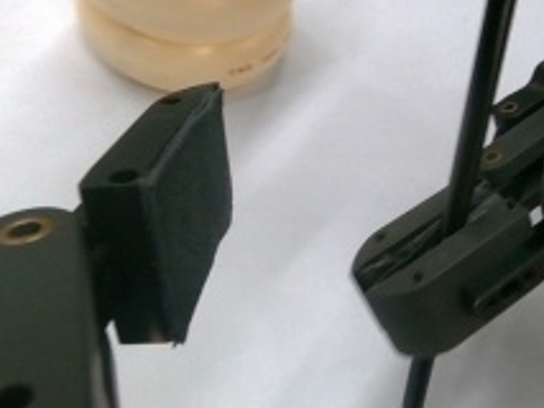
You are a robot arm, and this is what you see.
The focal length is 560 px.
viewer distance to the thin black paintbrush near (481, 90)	4.6 inches.
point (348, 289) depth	9.2 inches.
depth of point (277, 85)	11.3 inches.
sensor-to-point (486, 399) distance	8.5 inches.
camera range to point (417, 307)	4.6 inches.
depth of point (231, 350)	8.5 inches.
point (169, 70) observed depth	10.1 inches.
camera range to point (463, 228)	4.9 inches.
